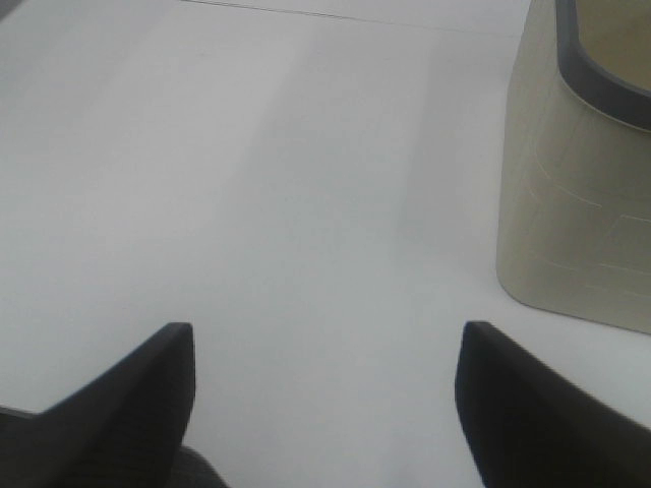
Is the gripper going to be short of the beige bin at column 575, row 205 even after moving 7.8 centimeters in the direction it points? Yes.
Quick one: lateral offset from the jaws to the beige bin, in cm? 15.6 centimeters right.
